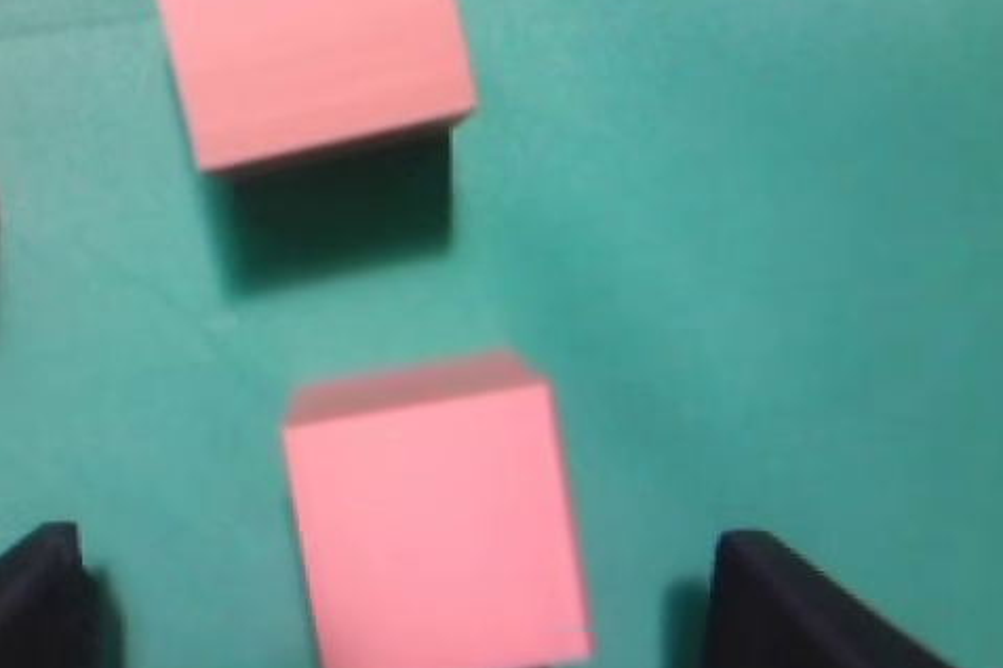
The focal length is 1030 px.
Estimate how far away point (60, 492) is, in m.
0.138
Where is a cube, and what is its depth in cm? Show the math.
Pixel: (428, 470)
Endpoints: (301, 548), (569, 503)
Size in pixels = √((569 − 301)² + (548 − 503)²) = 272 px
True size ≈ 2.9 cm
Distance = focal length × true size ÷ size in pixels = 1030 × 2.9 ÷ 272 = 11.0 cm
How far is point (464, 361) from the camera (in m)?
0.136
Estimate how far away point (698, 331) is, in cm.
14.1
